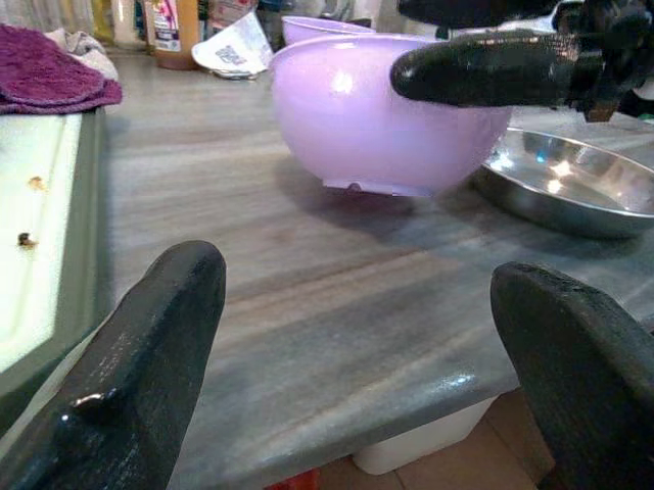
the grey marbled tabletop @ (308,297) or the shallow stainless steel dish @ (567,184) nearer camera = the grey marbled tabletop
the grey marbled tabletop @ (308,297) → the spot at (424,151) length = 3.4 in
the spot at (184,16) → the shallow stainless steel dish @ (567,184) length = 18.1 in
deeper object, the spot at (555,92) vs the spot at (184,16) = the spot at (184,16)
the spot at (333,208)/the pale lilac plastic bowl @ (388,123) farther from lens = the spot at (333,208)
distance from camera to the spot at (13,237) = 6.3 in
